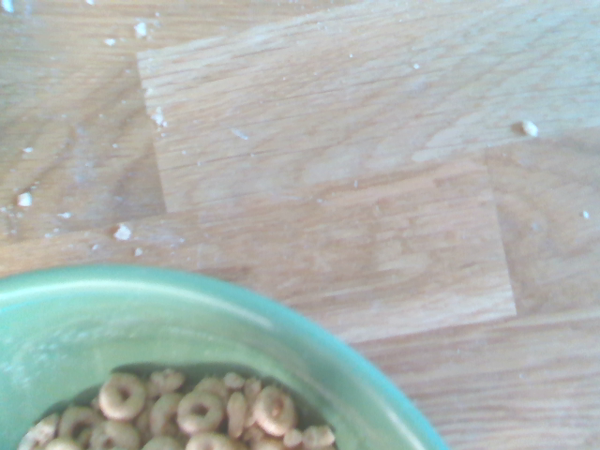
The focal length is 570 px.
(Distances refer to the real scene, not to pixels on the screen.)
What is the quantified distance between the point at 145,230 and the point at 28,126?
50mm

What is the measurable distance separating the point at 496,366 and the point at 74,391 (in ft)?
0.402

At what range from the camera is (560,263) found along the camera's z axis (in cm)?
16.4

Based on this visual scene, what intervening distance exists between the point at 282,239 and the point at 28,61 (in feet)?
0.320

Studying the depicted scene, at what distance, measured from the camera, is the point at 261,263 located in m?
0.172

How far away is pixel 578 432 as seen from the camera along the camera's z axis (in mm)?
164

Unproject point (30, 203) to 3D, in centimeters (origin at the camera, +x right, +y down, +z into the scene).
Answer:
(-8.4, -0.5, 17.9)

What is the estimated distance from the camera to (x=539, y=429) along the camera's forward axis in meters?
0.165

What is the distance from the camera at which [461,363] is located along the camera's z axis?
16.6cm

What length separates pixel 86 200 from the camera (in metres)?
0.177

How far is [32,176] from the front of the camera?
0.179 metres

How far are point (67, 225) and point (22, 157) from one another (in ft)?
0.084

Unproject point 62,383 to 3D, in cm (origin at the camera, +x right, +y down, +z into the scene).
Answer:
(-6.9, 4.8, 16.7)

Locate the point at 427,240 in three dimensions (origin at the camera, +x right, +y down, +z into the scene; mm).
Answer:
(37, 6, 168)

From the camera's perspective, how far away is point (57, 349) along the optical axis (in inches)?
6.49

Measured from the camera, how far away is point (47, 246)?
0.178 m

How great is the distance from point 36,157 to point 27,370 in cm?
6.5

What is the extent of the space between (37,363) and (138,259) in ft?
0.132
